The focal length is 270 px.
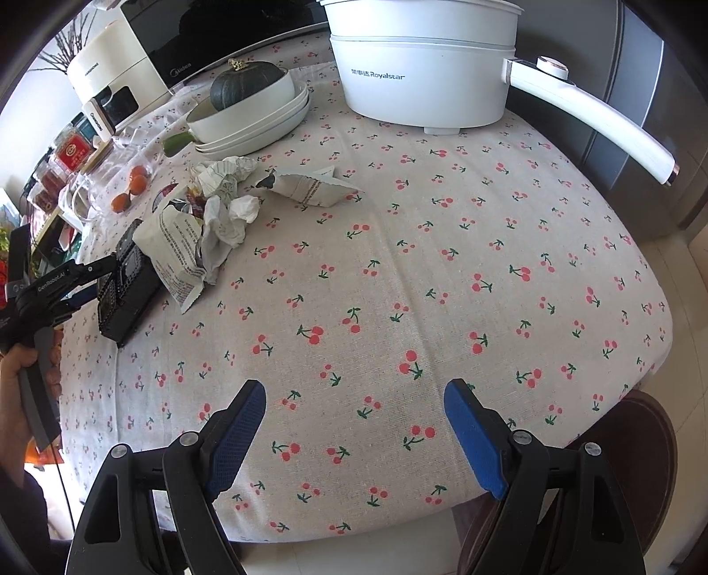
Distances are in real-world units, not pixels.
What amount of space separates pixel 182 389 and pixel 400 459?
0.567 feet

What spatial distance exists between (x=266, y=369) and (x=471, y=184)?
0.741ft

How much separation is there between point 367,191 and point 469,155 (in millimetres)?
119

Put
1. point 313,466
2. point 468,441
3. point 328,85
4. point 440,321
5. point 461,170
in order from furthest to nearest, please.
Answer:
point 328,85, point 461,170, point 440,321, point 313,466, point 468,441

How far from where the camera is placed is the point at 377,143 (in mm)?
255

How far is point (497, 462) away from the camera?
0.203 feet

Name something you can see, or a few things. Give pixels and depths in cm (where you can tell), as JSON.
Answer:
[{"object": "printed white bag", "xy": [177, 252], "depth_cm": 19.3}, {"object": "torn packet", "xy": [310, 188], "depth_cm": 19.8}, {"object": "white Royalstar electric pot", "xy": [421, 75]}]

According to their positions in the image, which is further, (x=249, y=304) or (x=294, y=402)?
(x=249, y=304)

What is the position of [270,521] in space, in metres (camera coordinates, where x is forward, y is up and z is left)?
(0.127, -0.131, 0.054)

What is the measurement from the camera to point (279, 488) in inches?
5.31

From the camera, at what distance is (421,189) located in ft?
0.704

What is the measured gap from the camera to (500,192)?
0.664 feet

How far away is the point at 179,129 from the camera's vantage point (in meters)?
0.348

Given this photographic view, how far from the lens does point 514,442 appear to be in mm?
67

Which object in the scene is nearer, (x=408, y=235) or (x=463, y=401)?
(x=463, y=401)

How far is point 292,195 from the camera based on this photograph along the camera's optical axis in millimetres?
208

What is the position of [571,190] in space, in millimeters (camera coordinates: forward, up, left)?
(193, 124, -221)

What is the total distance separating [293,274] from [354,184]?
0.340 feet
